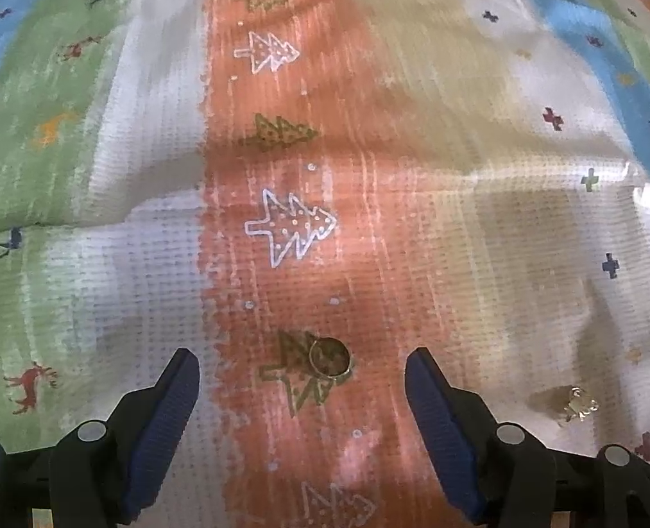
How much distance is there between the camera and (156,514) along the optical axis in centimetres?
13.0

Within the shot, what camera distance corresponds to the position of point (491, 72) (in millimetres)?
233

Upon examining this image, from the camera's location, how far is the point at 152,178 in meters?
0.184

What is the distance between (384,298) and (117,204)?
137 mm

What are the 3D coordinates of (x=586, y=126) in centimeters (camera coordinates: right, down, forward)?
(19.2, -9.8, 22.8)

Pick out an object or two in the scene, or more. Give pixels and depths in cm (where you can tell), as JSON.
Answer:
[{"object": "striped cloth", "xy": [39, 156], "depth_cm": 18.3}, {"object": "gold ring", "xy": [329, 357]}]

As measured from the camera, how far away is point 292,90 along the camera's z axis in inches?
8.56

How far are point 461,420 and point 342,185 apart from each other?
5.14 inches

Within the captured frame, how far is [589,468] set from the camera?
0.066 meters

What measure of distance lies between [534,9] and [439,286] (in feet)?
1.007

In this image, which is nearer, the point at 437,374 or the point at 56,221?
the point at 437,374

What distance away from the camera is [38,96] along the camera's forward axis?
0.651 feet

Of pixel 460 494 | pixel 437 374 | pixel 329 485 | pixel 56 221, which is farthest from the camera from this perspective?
pixel 56 221

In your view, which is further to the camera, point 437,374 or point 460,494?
point 437,374

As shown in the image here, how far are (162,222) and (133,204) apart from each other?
0.019 meters

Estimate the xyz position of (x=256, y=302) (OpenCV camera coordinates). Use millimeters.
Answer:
(-30, 17, 172)

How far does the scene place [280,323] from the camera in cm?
17.1

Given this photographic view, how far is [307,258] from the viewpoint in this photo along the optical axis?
7.12 inches
